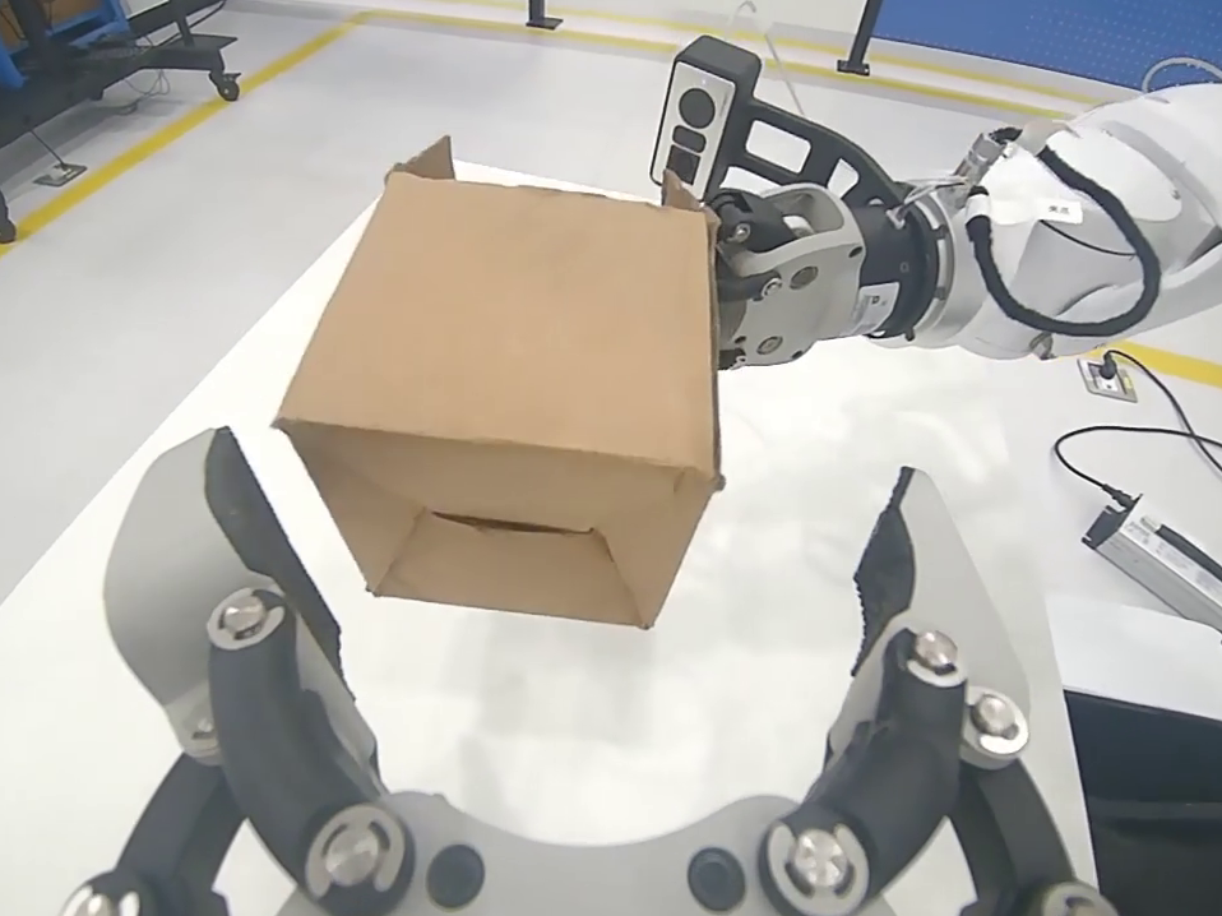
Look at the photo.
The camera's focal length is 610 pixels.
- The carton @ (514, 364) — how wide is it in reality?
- 7.9 cm.
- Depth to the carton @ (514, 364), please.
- 11.6 cm.
